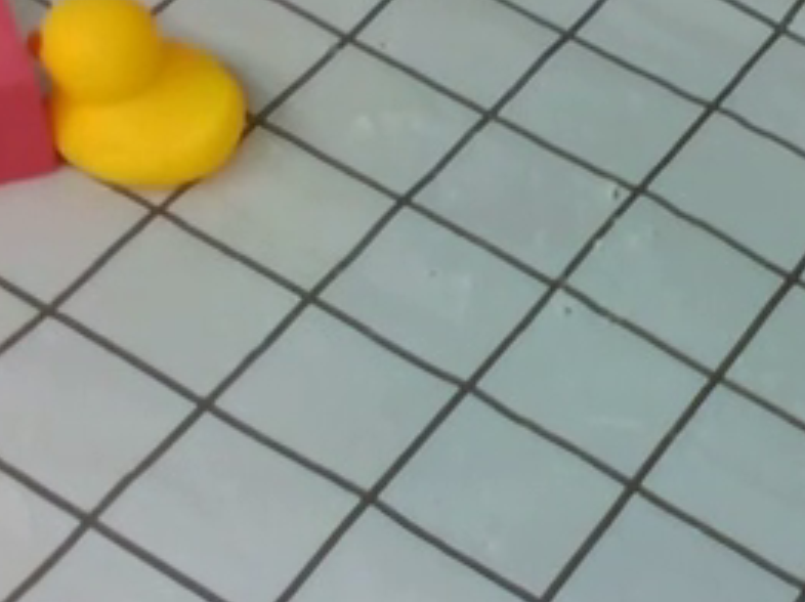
I'm curious how wide the yellow duck is. In centimetres, please. Number only.

5.3

